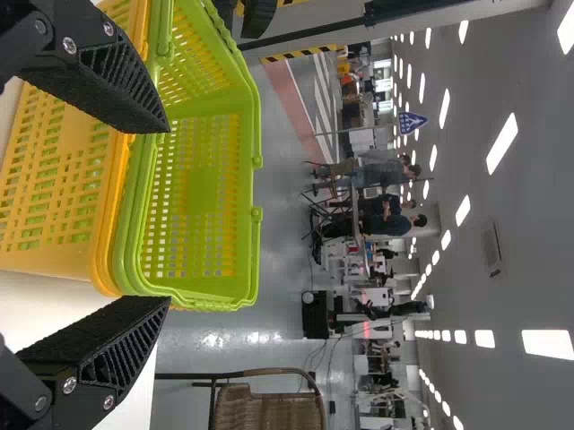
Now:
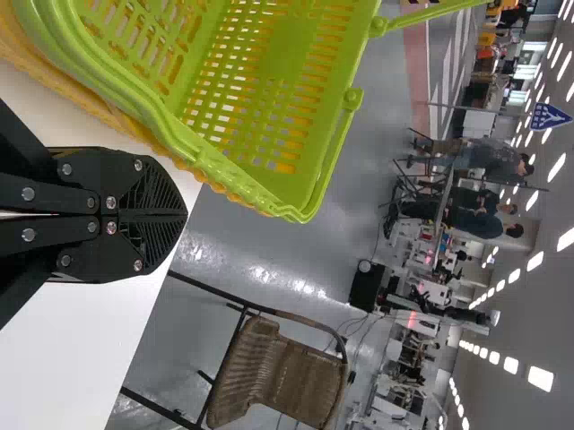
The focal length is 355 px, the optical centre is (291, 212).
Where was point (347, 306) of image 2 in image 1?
[305, 341]
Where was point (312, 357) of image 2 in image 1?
[289, 402]
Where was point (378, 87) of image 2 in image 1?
[266, 136]
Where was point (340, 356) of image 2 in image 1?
[313, 391]
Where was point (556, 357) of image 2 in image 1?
[489, 316]
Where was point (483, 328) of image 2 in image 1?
[424, 314]
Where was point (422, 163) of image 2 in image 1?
[327, 188]
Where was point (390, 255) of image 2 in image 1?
[327, 278]
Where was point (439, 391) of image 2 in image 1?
[414, 387]
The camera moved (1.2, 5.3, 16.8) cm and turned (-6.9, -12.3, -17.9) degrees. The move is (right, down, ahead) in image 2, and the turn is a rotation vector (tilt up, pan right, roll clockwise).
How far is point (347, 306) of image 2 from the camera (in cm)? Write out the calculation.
Same point in image 1: (305, 341)
Lens distortion: small
Corrected for the turn = (305, 341) rotated by (6.9, 12.3, 17.9) degrees = (346, 307)
Parallax in x = 346 - 347 = -1 px, too small to triangulate
Depth by eye ~ 434.2 cm
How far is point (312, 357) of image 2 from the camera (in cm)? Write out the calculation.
Same point in image 1: (289, 402)
Lens distortion: small
Corrected for the turn = (289, 402) rotated by (6.9, 12.3, 17.9) degrees = (313, 354)
Parallax in y = 354 - 357 = -3 px, too small to triangulate
Depth by eye ~ 163.4 cm
